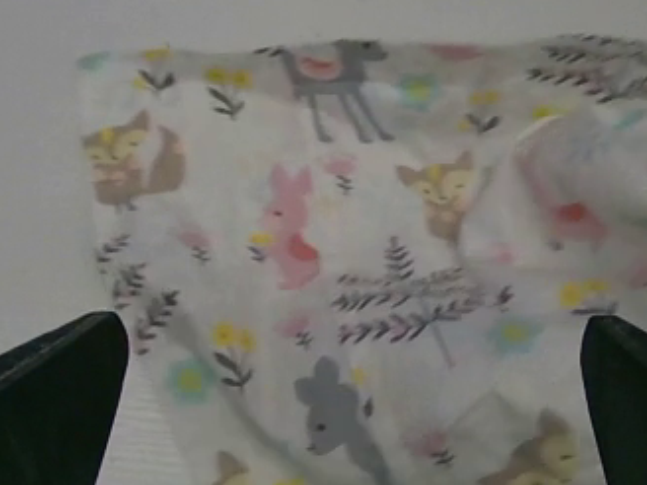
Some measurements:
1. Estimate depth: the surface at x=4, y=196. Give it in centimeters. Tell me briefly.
About 43.5 cm.
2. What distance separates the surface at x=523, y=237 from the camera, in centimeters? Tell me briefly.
I'd say 47.5 cm.
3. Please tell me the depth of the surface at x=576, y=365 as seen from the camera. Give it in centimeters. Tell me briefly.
Roughly 45.0 cm from the viewpoint.
